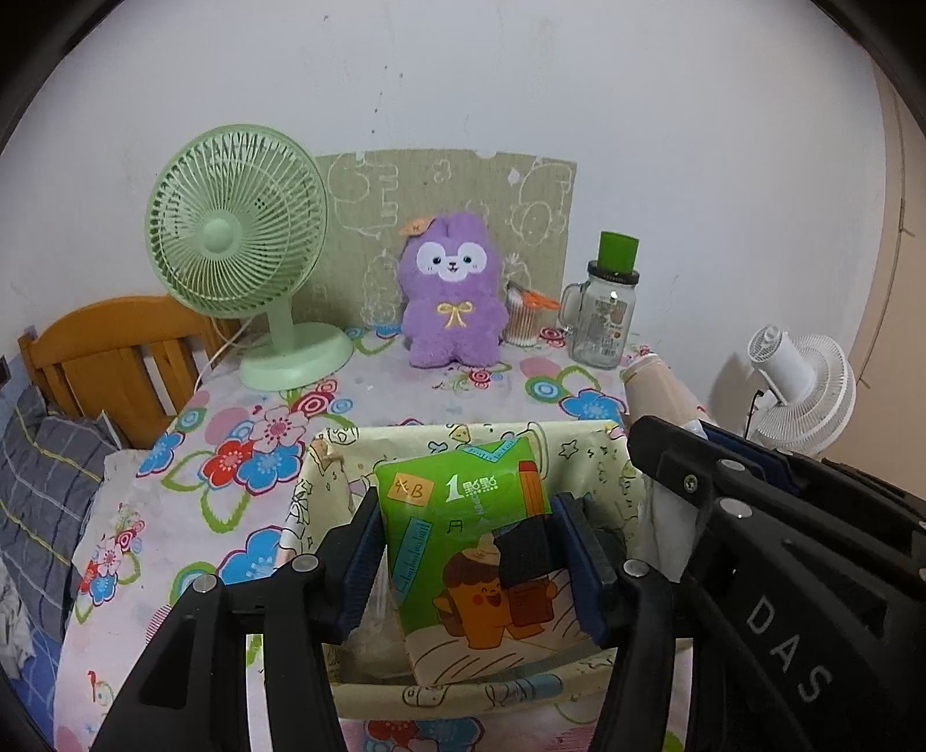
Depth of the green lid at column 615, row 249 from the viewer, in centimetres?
39.0
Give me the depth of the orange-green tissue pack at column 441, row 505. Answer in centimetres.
10.1
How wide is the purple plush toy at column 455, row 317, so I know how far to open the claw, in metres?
0.121
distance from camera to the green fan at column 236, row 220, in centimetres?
24.9
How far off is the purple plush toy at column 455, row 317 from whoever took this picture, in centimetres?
43.0
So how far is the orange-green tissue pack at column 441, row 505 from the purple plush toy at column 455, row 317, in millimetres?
356
